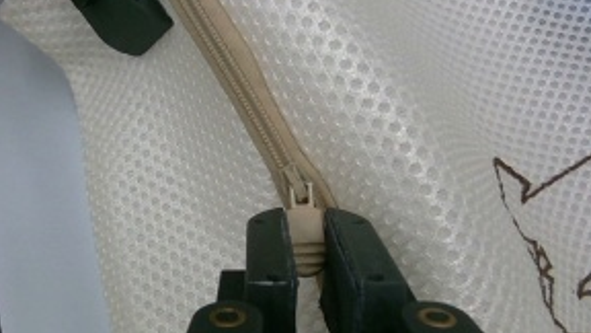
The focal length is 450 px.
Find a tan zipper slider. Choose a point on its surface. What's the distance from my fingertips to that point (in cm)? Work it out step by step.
Where the fingertips would meet: at (301, 243), depth ≈ 11.2 cm
Tan zipper slider: at (304, 214), depth ≈ 9.5 cm
Forward = object depth - fingertip depth = 9.5 - 11.2 = -1.7 cm
Right of the fingertips ≈ -0.1 cm
Down from the fingertips ≈ -0.7 cm
Total distance = sqrt(forward^2 + right^2 + down^2) = sqrt((-1.7)^2 + (-0.1)^2 + (-0.7)^2) = 1.8 cm
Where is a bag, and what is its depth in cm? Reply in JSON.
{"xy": [473, 101], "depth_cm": 16.6}
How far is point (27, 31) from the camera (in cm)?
13.7
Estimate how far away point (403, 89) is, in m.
0.11
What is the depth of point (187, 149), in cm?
13.4
